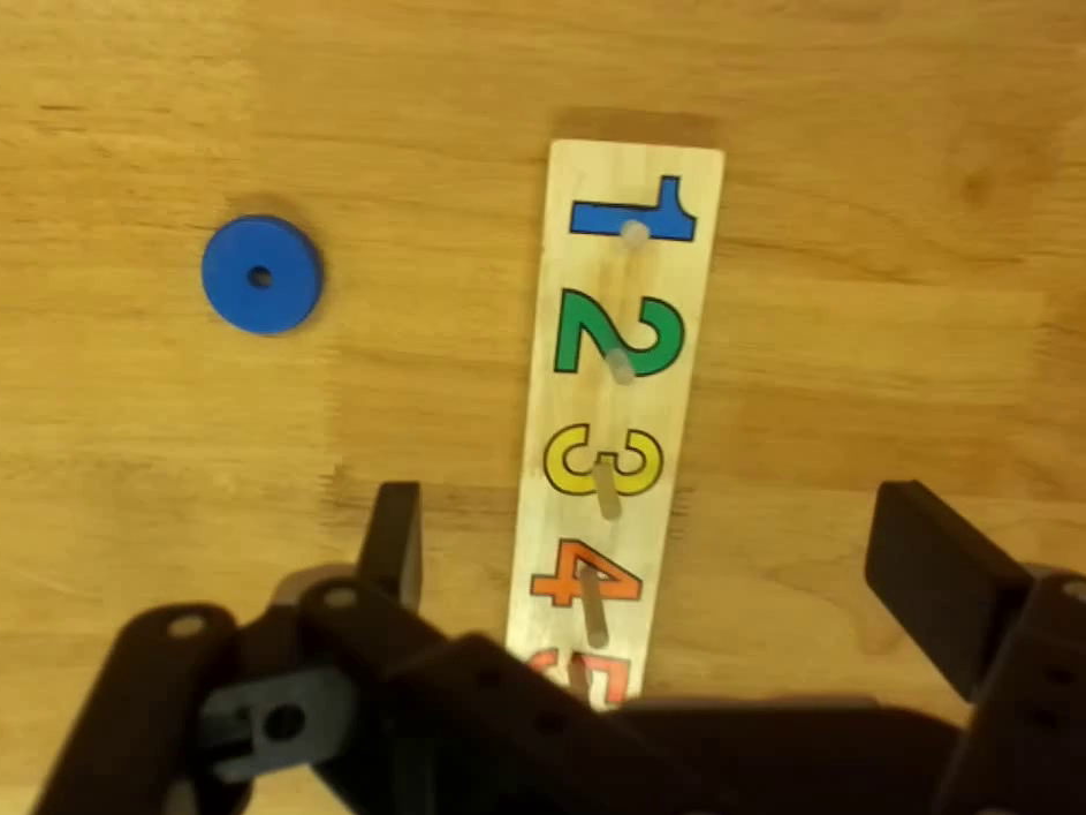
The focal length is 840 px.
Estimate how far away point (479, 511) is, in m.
0.310
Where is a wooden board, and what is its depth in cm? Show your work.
Pixel: (623, 278)
Opposite edges: (527, 414), (683, 430)
Size in the image = sqrt((683 - 527)^2 + (430 - 414)^2) = 157 px
Physical size: about 5.5 cm
Depth = focal length * physical size / size in the image = 840 * 5.5 / 157 = 29.4 cm
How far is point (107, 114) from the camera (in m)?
0.263
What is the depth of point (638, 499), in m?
0.305
